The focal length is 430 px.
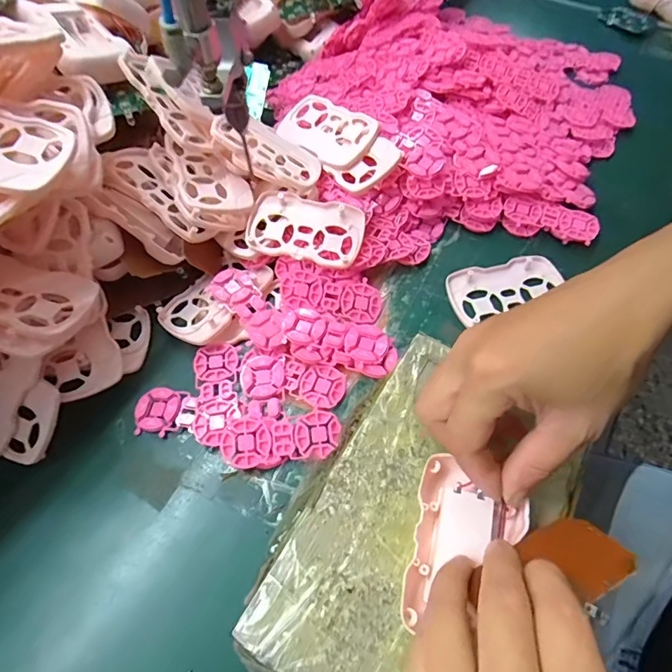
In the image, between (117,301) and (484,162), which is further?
(484,162)

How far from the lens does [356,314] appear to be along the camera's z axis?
12.79 inches

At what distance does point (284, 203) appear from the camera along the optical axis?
13.50 inches

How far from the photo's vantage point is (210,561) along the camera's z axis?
0.820 feet

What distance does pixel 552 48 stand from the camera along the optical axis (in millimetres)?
476

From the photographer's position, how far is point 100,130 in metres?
0.285

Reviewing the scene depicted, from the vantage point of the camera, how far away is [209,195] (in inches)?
12.83

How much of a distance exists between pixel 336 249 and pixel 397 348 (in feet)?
0.292

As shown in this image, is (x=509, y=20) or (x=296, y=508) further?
(x=509, y=20)

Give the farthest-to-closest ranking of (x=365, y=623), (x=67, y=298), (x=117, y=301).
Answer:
(x=117, y=301), (x=67, y=298), (x=365, y=623)

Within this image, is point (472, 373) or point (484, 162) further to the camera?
point (484, 162)

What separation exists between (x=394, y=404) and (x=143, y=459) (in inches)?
6.58

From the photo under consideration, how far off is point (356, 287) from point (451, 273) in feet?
0.253

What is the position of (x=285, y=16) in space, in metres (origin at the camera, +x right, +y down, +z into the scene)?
(-0.056, -0.355, 0.479)

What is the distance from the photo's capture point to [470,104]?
418mm

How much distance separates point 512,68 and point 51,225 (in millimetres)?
428

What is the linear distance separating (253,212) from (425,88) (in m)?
0.218

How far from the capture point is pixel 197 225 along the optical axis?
12.44 inches

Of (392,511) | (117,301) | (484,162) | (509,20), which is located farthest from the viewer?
(509,20)

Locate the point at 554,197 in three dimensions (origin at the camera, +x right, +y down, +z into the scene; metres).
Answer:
(0.187, -0.119, 0.369)

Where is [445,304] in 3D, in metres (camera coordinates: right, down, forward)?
(0.085, -0.025, 0.334)

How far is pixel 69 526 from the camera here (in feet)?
0.896

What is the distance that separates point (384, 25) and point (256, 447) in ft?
1.522
